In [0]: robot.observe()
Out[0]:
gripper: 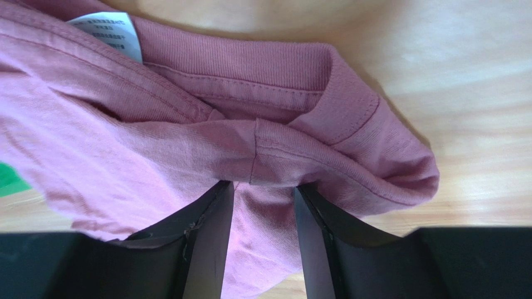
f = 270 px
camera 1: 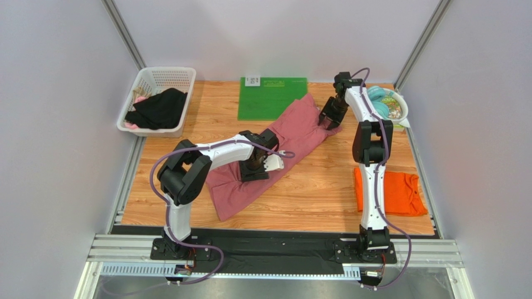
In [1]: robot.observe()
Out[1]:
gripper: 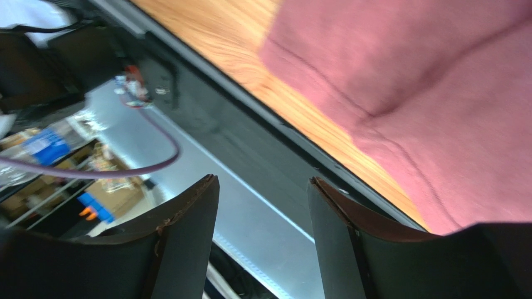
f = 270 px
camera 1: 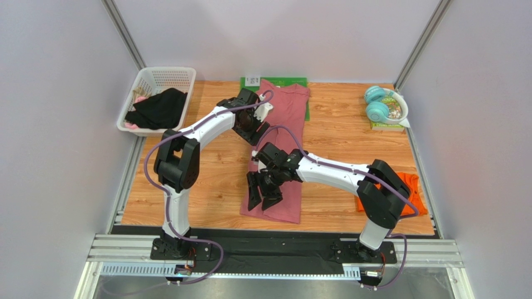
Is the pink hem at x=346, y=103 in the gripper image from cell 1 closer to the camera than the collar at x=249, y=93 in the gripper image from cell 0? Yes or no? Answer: no
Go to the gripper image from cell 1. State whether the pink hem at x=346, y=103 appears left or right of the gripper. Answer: right
